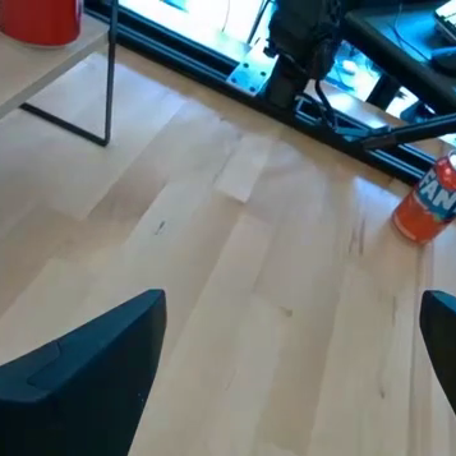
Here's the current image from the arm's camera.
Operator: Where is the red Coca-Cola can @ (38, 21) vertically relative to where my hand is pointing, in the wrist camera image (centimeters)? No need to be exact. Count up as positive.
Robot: 10
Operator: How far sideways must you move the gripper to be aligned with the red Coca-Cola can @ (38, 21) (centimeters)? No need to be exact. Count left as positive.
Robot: 17
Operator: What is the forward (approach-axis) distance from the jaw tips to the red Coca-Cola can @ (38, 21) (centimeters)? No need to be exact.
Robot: 25
